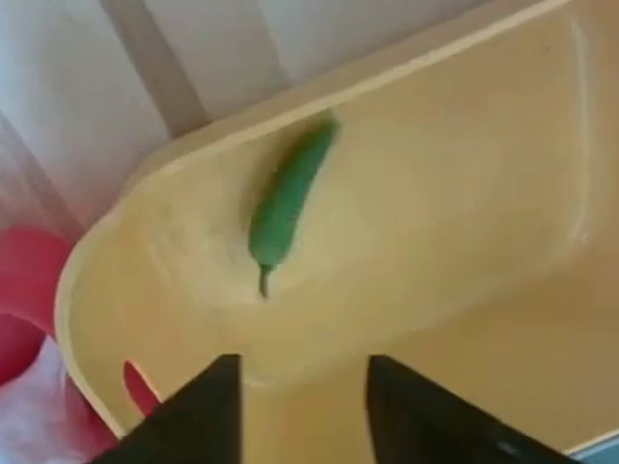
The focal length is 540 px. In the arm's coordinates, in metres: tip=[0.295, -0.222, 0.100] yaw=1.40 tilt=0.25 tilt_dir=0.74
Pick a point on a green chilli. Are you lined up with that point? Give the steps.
Green chilli: at (286, 195)
Going straight down, the gripper lands at: (229, 212)
Error right in the picture ≈ 0.019 m
Error up in the picture ≈ 0.007 m
Picture right, in the arm's axes = (cos(yaw), sin(yaw)) = (cos(1.40), sin(1.40)) = (0.170, 0.985)
Picture up, in the arm's axes = (-sin(yaw), cos(yaw)) = (-0.985, 0.170)
Move = error right × picture right + error up × picture up = 0.019 × (0.170, 0.985) + 0.007 × (-0.985, 0.170) = (-0.004, 0.020) m
Goal = tip + move = (0.295, -0.222) + (-0.004, 0.020) = (0.291, -0.202) m
Length of the move = √((-0.004)² + 0.020²) = 0.02040 m
Lined up (within 0.02 m)? 0.02040 ≥ 0.02, so no
